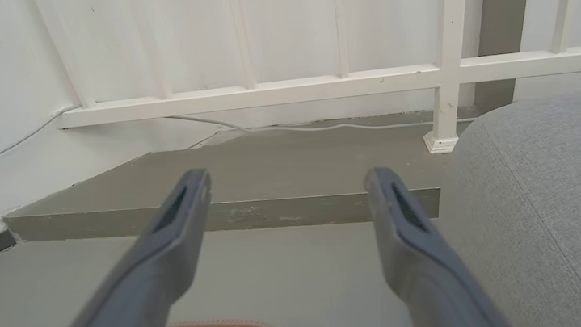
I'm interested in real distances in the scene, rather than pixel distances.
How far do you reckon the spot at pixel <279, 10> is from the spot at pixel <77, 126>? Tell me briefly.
Approximately 0.568 m.

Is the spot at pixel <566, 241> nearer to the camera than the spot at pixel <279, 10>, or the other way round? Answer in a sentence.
The spot at pixel <566, 241> is closest.

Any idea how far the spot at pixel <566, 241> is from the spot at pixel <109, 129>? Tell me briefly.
0.969 m or so.

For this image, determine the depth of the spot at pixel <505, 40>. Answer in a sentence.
The camera is 0.928 m from the spot at pixel <505, 40>.

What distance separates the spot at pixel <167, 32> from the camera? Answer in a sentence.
I'd estimate 0.991 m.

